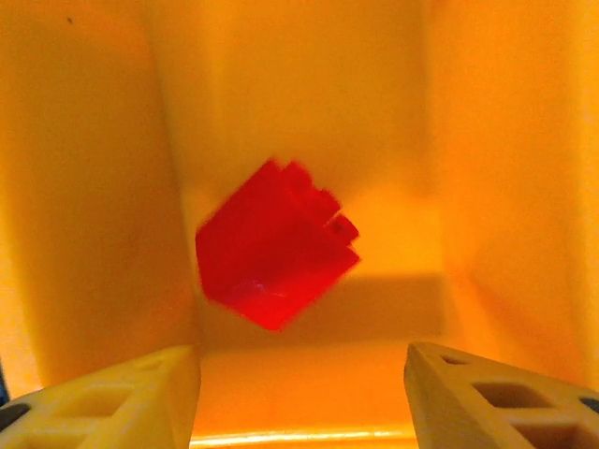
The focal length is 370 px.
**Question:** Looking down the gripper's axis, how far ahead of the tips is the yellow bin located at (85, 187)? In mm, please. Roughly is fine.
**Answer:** about 22 millimetres

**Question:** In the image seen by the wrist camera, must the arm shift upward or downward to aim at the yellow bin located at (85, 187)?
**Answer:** up

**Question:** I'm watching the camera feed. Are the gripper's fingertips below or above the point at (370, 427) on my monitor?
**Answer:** above

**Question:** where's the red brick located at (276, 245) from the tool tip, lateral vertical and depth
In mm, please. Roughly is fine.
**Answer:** 7 millimetres to the left, 16 millimetres up, 32 millimetres forward

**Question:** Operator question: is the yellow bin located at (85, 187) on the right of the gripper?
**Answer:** no

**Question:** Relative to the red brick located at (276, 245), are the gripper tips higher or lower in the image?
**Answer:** lower

